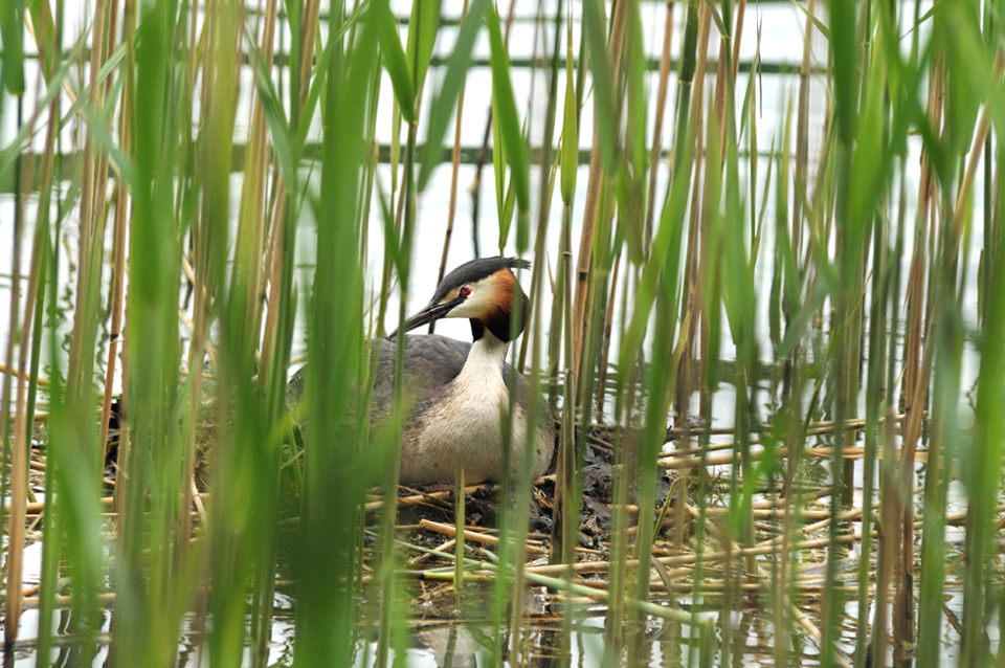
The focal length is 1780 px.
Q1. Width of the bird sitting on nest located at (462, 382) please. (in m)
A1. 0.237 m

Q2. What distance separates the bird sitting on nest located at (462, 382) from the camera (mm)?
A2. 1749 mm

